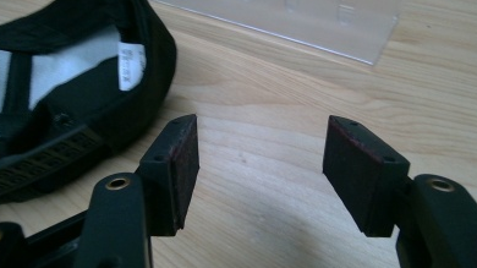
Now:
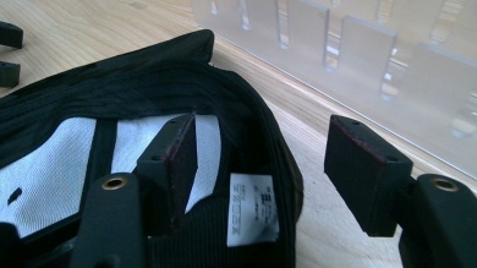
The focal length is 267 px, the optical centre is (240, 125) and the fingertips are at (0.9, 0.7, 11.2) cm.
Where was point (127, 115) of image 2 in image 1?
[42, 49]
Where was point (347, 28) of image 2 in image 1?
out of view
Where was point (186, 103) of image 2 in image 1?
[90, 23]
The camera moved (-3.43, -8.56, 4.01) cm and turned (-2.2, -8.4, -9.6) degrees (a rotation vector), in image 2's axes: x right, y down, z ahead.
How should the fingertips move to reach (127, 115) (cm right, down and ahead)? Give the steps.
Same point in image 1: (42, 49)
Lens distortion: small
Without the rotation = (42, 49) rotated by (2.2, 8.4, 9.6) degrees = (109, 18)
Shift in y = 18 - 115 = -97 px
Pixels from centre = 18 - 125 = -107 px
Depth = (focal length · move down - pixels from centre · move ahead) / shift = (267 · (-8.56) - (-107) · 4.01) / (-97) = (-2285.52 - (-429.07)) / (-97) = -1856.45 / (-97) = 19.1 cm
Right of the camera = (x - centre x) · depth / focal length = (127 - 240) · 19.1 / 267 = -8.1 cm
Down from the camera = (y - centre y) · depth / focal length = (115 - 125) · 19.1 / 267 = -0.7 cm
Offset = (right, down, depth) - fingertips = (-8.1, -0.7, 19.1) - (0.9, 0.7, 11.2) = (-9.0, -1.4, 7.9) cm
Would closing now pinch that exact spot? no
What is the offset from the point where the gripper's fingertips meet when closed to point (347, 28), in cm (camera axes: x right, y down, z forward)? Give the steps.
Same point in image 1: out of view, so can't triangulate
Depth ≈ 14.5 cm
Right of the camera = (x - centre x) · depth / focal length = (347 - 240) · 14.5 / 267 = 5.8 cm
Down from the camera = (y - centre y) · depth / focal length = (28 - 125) · 14.5 / 267 = -5.3 cm
Offset = (right, down, depth) - fingertips = (5.8, -5.3, 14.5) - (0.9, 0.7, 11.2) = (4.9, -6.0, 3.3) cm
Would closing now pinch that exact spot? no
